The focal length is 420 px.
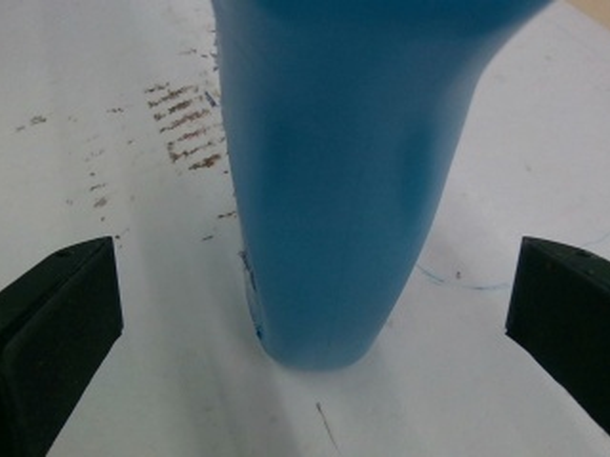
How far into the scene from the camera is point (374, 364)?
158 millimetres

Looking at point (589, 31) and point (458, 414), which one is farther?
point (589, 31)

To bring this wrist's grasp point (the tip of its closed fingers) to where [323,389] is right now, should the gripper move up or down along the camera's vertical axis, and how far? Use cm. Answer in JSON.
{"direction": "down", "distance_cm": 5.3}

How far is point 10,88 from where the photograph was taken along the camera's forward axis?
231 mm

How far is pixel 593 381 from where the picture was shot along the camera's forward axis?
0.258 ft

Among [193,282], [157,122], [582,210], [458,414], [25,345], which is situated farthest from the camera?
[157,122]

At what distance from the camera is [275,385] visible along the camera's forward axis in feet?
0.501

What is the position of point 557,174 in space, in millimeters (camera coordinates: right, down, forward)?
(122, -26, 209)

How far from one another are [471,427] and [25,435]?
0.458 feet

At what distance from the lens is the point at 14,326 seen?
58mm

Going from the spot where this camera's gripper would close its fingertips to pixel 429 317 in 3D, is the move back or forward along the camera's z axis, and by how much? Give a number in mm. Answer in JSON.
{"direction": "forward", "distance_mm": 56}

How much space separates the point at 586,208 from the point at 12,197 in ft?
0.893

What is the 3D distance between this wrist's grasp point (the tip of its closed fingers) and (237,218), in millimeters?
85

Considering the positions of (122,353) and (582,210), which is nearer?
(122,353)

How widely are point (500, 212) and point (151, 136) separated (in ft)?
0.580

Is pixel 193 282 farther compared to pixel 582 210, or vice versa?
pixel 582 210

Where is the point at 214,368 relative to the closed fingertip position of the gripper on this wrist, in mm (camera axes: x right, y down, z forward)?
(-35, 47, 42)

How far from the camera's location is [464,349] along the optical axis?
16.3 centimetres

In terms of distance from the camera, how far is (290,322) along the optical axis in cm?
12.7

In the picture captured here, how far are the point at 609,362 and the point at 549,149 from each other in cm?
17.0

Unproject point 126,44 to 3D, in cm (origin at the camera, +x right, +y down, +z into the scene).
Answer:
(-11.4, -11.7, 25.5)

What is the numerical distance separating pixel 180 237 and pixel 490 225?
0.140 metres

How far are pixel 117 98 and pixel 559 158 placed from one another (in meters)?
0.237

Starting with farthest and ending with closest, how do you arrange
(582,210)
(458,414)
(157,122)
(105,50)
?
1. (105,50)
2. (157,122)
3. (582,210)
4. (458,414)

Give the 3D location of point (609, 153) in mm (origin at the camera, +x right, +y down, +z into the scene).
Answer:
(151, -37, 217)

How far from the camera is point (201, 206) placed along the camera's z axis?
19.3 cm

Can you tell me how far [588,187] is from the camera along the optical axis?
0.205 metres
